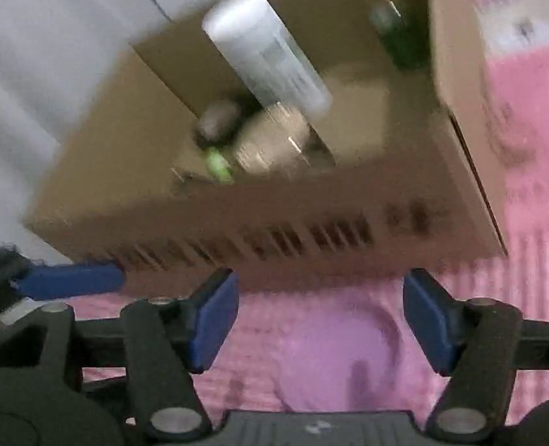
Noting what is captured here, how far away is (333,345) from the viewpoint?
263mm

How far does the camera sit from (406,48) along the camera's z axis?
33.6 cm

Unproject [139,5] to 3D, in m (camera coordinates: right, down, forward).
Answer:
(-0.466, -0.714, 1.466)

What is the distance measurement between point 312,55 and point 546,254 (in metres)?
0.27

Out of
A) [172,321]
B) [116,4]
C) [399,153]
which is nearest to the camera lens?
[172,321]

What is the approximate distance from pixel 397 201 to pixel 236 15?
0.21m

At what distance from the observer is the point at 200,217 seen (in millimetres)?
255

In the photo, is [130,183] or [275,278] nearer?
[275,278]

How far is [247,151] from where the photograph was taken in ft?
1.13

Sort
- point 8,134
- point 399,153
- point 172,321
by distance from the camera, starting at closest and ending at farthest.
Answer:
point 172,321
point 399,153
point 8,134

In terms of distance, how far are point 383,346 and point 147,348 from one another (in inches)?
7.42

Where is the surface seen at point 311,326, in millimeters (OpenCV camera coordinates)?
(20, 58, 269)

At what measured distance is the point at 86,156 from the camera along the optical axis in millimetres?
387

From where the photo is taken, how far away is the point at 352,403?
0.24m

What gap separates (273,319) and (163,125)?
249 millimetres

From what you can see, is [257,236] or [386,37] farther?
[386,37]

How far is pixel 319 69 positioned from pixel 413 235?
23.8 cm

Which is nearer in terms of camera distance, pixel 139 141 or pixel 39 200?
pixel 39 200

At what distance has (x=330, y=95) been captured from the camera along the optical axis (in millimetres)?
395

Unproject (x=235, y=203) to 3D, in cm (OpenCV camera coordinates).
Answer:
(-1.9, -0.9, 23.5)

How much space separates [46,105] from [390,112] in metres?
1.17

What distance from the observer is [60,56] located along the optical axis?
4.090ft

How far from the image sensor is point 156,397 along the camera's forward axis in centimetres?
6.6
